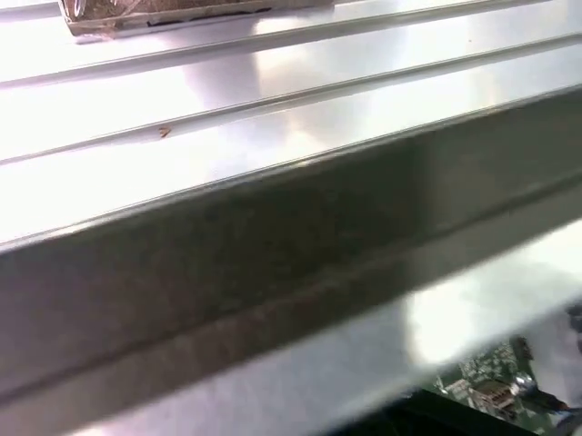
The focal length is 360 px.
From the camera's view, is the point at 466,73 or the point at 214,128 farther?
the point at 466,73

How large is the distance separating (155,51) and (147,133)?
0.049 metres

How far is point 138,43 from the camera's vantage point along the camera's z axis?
0.202 metres

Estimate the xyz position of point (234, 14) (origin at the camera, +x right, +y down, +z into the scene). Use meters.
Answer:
(-0.033, -0.126, 0.218)

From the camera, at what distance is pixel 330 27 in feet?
0.766

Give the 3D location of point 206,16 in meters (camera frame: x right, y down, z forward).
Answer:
(-0.048, -0.121, 0.211)

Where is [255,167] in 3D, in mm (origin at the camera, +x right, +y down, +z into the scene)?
(-19, -31, 207)

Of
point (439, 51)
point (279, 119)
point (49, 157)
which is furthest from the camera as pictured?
point (439, 51)

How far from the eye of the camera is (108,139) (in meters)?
0.193

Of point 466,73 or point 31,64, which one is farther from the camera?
point 466,73

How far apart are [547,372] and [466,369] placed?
7.3 cm

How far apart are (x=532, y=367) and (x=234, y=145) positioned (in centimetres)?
22.8

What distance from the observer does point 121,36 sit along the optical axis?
0.200 m

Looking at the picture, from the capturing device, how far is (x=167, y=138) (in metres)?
0.200

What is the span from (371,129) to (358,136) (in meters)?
0.011

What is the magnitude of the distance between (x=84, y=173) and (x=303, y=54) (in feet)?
0.480

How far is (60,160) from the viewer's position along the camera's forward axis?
18.5 cm

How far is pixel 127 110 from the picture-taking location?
19.7 cm

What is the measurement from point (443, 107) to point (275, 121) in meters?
0.118

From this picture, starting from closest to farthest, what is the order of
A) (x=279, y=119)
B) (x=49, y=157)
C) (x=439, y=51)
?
1. (x=49, y=157)
2. (x=279, y=119)
3. (x=439, y=51)

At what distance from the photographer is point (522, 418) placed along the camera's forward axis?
0.653 ft

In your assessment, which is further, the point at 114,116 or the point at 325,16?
the point at 325,16

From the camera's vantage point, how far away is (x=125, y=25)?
198 mm
